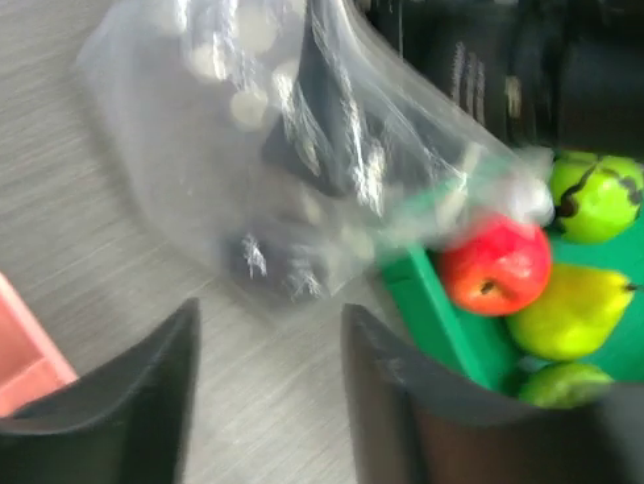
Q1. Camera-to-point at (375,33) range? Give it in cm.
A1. 20.2 cm

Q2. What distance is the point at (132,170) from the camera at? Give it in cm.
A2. 32.3 cm

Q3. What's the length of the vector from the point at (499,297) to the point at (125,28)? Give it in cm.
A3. 31.2 cm

